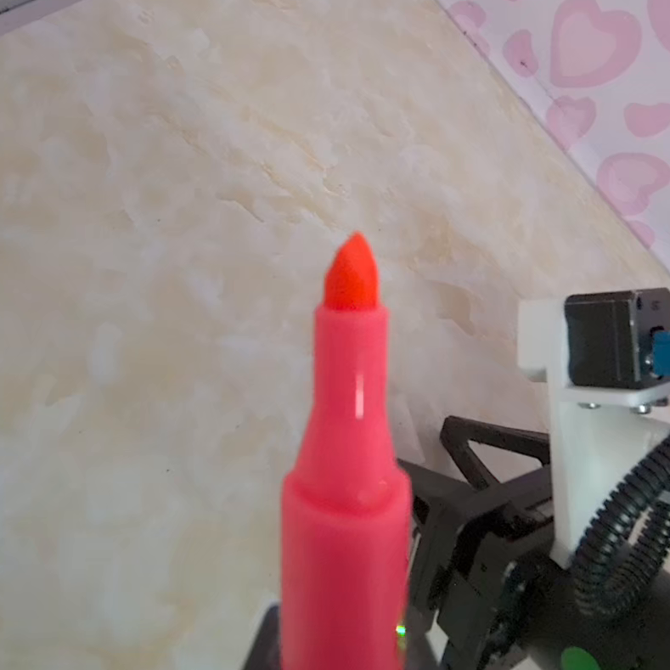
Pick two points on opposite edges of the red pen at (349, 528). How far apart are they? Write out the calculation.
Physical size ≈ 1.4 cm
Opposite edges: (282, 527), (409, 529)
Size in pixels = sqrt((409 - 282)^2 + (529 - 527)^2) = 127 px
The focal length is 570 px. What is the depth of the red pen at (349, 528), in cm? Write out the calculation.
Distance from the camera = focal length * physical size / size in pixels = 570 * 1.4 / 127 = 6.3 cm
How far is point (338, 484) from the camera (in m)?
0.061
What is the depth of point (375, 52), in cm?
42.1
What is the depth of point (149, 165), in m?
0.294
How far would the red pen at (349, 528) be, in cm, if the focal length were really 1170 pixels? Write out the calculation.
Distance from the camera = focal length * physical size / size in pixels = 1170 * 1.4 / 127 = 12.9 cm
